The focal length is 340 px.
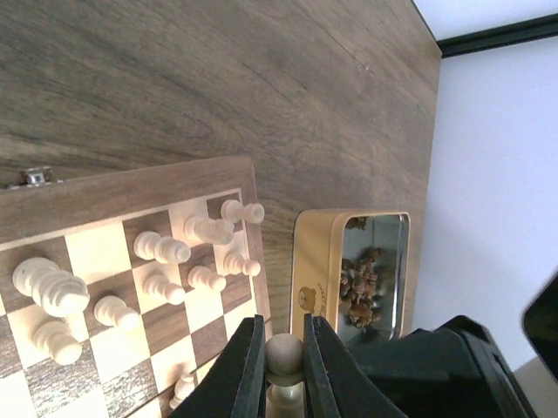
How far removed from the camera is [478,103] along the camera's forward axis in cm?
69.8

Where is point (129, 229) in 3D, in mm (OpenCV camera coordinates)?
(-90, 10, 201)

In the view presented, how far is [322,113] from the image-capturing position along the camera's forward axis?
38.7cm

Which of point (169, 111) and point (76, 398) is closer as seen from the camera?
point (76, 398)

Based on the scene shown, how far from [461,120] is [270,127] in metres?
0.560

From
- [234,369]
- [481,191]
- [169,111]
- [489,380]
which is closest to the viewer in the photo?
[234,369]

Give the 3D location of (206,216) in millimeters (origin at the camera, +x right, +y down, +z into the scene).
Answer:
(-54, 3, 243)

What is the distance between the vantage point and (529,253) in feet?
2.022

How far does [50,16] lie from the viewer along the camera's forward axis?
0.184m

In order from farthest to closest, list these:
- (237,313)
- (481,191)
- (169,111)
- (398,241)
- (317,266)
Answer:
1. (481,191)
2. (398,241)
3. (317,266)
4. (237,313)
5. (169,111)

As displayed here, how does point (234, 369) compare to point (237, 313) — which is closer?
point (234, 369)

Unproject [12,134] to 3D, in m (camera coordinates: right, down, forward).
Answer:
(-0.140, -0.040, 0.175)

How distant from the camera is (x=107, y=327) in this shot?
19.5 centimetres

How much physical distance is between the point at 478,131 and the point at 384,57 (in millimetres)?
322

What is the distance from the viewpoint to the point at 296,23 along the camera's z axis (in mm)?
342

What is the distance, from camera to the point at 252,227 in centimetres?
27.9

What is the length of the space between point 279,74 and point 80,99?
18.6cm

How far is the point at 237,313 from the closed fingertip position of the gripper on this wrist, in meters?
0.187

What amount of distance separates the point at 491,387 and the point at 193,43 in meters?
0.269

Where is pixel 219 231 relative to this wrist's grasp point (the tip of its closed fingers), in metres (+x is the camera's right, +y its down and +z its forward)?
(-0.040, -0.023, 0.115)

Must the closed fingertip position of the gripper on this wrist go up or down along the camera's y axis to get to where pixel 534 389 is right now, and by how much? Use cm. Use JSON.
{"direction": "down", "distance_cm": 3.0}

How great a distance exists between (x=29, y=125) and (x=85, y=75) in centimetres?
4.4

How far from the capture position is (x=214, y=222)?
0.716ft

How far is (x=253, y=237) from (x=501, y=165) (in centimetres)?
59.9

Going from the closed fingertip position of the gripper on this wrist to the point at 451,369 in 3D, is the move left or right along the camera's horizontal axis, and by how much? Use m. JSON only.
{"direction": "right", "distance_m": 0.056}

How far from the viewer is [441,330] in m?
0.130

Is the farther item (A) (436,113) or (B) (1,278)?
(A) (436,113)
